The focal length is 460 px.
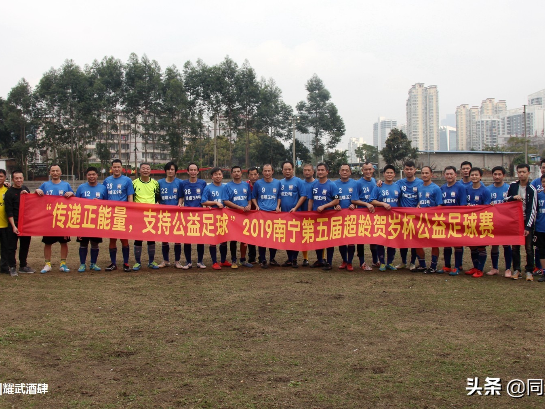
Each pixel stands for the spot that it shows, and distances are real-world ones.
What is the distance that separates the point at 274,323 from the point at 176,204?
4.17 metres

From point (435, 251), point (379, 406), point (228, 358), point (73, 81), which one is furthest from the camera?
point (73, 81)

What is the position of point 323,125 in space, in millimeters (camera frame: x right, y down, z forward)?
(5768, -9004, 53250)

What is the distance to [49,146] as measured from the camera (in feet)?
162

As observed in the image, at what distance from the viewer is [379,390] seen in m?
3.64

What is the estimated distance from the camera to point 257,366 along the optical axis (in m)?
4.05

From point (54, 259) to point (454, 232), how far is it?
25.8 feet

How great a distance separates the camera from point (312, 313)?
5.66 m

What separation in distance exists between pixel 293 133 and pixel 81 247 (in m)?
41.2

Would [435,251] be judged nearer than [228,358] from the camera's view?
No

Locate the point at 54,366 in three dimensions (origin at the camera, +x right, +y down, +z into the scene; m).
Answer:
(-1.91, 1.42, 3.98)

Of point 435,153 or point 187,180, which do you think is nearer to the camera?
point 187,180

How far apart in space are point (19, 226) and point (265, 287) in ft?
14.3

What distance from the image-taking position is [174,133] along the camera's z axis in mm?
47286

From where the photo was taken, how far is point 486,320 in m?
5.44

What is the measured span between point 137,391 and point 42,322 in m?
2.24

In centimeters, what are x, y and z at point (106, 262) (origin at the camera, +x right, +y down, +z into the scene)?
(-331, 116, 910)

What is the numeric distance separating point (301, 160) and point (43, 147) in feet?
94.3

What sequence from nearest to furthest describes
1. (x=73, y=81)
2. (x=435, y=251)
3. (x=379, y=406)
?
(x=379, y=406), (x=435, y=251), (x=73, y=81)

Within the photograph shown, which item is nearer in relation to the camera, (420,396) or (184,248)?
(420,396)

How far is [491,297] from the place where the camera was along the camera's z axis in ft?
21.3

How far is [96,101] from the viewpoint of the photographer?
152 ft

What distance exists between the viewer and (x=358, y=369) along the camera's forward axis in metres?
4.04
